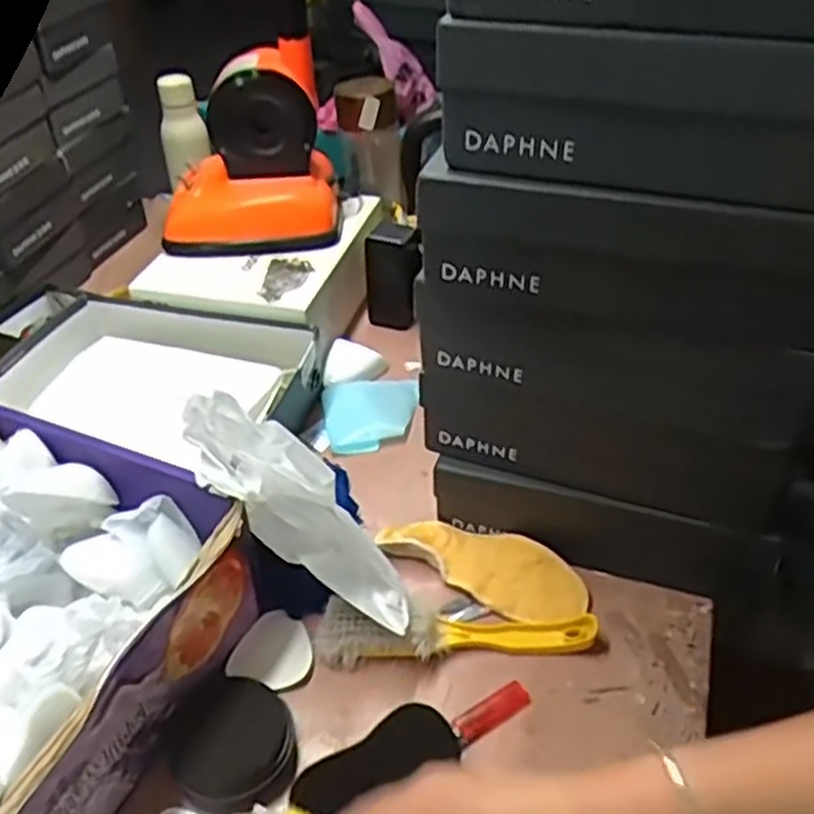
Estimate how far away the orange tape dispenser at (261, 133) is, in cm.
97.9
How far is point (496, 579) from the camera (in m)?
0.740
